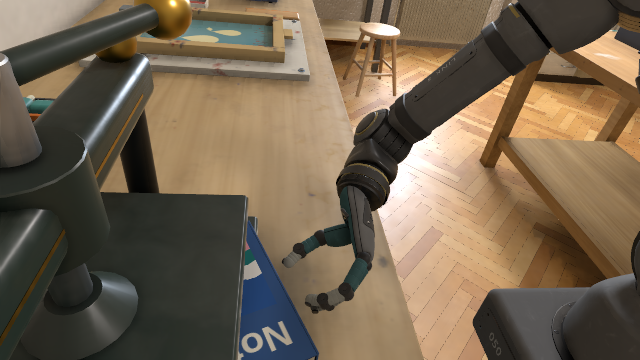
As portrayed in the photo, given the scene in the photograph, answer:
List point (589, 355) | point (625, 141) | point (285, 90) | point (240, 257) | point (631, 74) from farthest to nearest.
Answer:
1. point (625, 141)
2. point (631, 74)
3. point (285, 90)
4. point (589, 355)
5. point (240, 257)

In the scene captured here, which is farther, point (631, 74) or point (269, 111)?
point (631, 74)

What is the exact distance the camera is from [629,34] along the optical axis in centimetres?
180.5

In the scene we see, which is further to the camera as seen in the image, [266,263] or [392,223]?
[392,223]

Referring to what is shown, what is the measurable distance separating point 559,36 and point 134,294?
0.45 m

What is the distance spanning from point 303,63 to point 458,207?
4.389 ft

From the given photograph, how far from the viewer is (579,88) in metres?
3.59

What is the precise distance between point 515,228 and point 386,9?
1956mm

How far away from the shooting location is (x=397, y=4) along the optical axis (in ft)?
12.41

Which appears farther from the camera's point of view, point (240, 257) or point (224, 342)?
point (240, 257)

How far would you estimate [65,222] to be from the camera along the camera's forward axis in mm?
222

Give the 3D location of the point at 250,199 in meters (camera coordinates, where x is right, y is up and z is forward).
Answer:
(-0.105, -0.029, 0.598)

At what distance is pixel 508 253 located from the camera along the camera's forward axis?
179.9 cm

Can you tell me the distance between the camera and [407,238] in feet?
5.92

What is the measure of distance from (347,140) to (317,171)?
124 millimetres

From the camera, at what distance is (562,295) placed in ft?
1.67

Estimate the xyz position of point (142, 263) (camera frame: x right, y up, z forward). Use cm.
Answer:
(-15.7, -7.4, 35.0)

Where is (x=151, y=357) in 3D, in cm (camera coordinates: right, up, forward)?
(-12.1, -12.8, 28.6)

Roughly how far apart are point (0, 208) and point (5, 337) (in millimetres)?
63

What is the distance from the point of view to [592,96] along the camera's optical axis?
3467 millimetres

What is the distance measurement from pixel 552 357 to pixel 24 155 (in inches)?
20.26

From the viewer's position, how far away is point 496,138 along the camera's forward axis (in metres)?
2.23

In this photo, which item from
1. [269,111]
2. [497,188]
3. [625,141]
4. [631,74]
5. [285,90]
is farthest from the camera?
[625,141]
